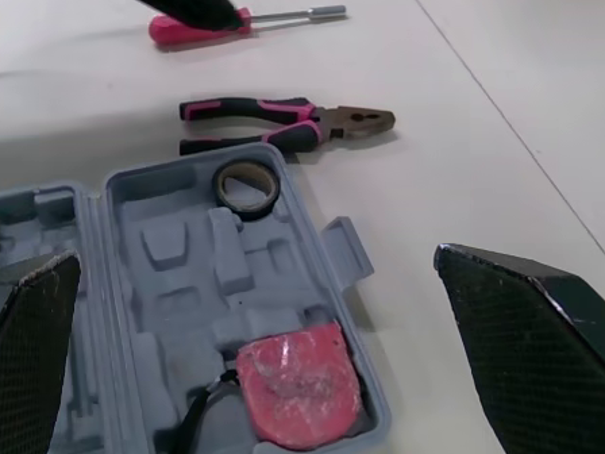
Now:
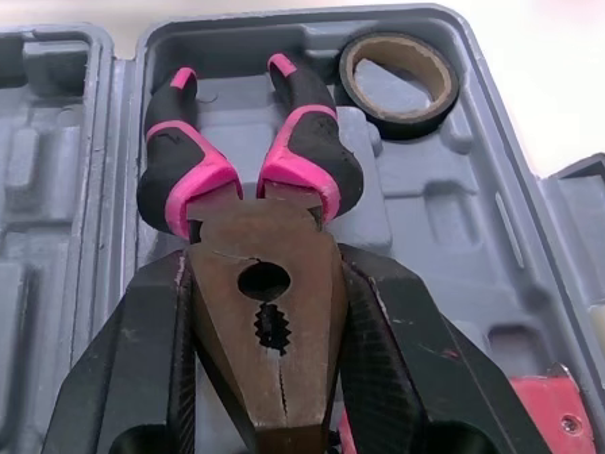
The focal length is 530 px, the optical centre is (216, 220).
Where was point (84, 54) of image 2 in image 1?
[71, 198]
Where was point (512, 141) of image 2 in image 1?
[305, 214]
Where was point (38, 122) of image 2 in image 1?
[48, 239]
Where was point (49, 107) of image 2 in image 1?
[52, 230]
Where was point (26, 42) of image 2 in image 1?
[35, 195]
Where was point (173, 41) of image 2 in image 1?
[120, 182]
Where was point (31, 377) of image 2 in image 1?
[81, 373]
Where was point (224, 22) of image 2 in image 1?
[148, 168]
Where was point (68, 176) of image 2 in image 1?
hidden
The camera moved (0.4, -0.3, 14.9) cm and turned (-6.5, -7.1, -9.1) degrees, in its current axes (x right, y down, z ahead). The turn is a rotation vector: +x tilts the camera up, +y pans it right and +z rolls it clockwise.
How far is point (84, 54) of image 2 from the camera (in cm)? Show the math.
Match in image 1: (71, 198)
Lens distortion: small
Corrected for the turn = (71, 198) rotated by (6.5, 7.1, 9.1) degrees = (148, 121)
Shift in y = 121 − 54 = 67 px
Pixels from centre = 121 − 220 = -99 px
Depth = (focal length × move down − pixels from centre × move ahead) ÷ shift = (530 × (-0.3) − (-99) × 14.9) ÷ 67 = (-159 − (-1475.1)) ÷ 67 = 1316.1 ÷ 67 = 19.6 cm
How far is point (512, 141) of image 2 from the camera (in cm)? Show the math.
Match in image 1: (305, 214)
Lens distortion: small
Corrected for the turn = (305, 214) rotated by (6.5, 7.1, 9.1) degrees = (380, 173)
Shift in x = 380 − 512 = -132 px
Pixels from centre = 380 − 216 = 164 px
Depth = (focal length × move right − pixels from centre × move ahead) ÷ shift = (530 × 0.4 − 164 × 14.9) ÷ (-132) = (212 − 2443.6) ÷ (-132) = -2231.6 ÷ (-132) = 16.9 cm
